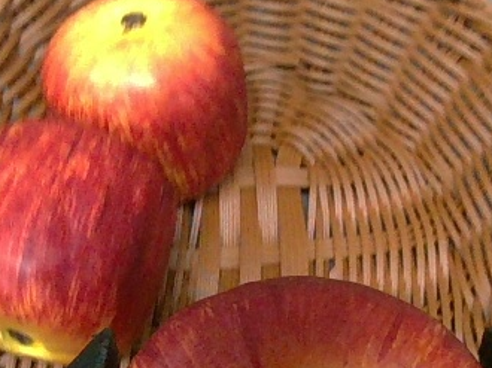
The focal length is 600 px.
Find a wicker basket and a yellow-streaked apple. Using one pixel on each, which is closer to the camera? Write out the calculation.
Wicker basket: pixel (431, 161), depth ≈ 23.9 cm
Yellow-streaked apple: pixel (52, 236), depth ≈ 14.7 cm
Comparison: 14.7 < 23.9
Closer to the camera: yellow-streaked apple
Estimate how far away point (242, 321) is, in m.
0.082
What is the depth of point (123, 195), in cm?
15.9
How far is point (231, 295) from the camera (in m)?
0.085
